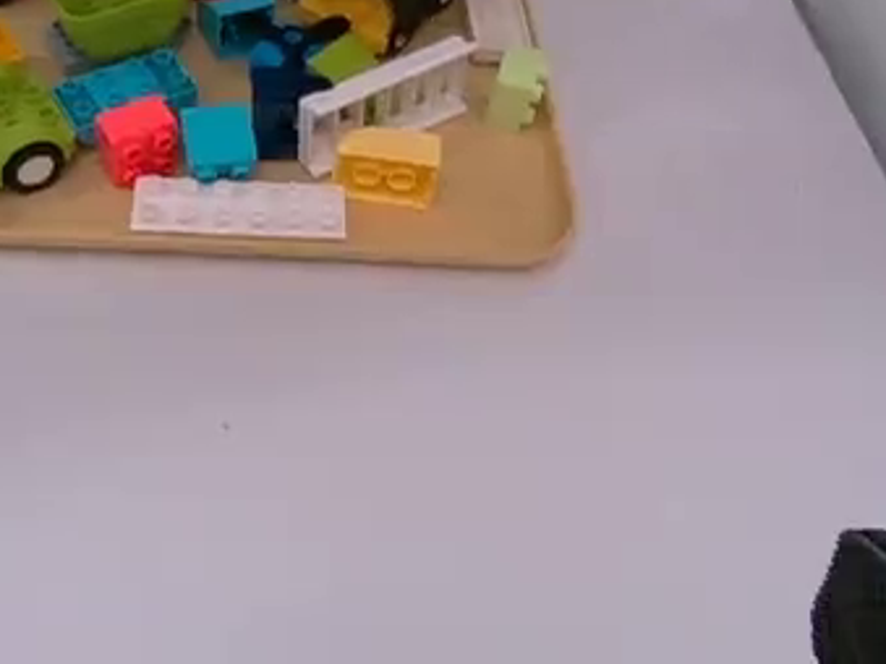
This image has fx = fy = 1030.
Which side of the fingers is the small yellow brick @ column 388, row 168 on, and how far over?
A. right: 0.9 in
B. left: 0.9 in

A

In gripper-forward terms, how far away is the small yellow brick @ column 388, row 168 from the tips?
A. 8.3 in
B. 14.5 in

B

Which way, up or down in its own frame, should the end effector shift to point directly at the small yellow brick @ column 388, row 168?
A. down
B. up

A

